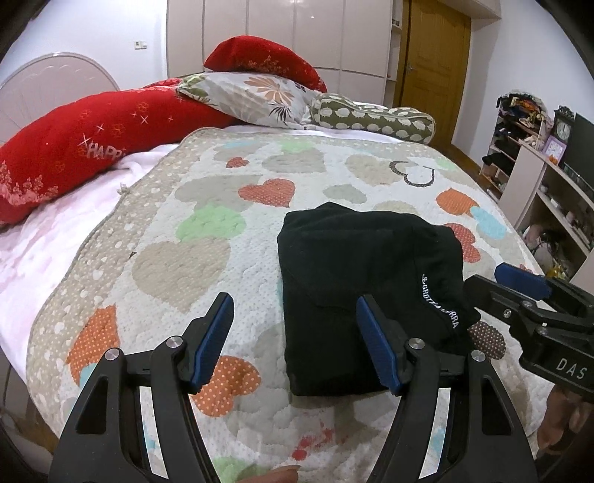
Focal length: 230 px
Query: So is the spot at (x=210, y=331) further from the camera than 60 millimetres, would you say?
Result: yes
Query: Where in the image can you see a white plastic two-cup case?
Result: I can't tell, because I don't see any white plastic two-cup case.
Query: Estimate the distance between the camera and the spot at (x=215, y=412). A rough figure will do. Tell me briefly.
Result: About 129 millimetres.
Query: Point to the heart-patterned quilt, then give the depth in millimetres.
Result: (x=208, y=230), 283 millimetres
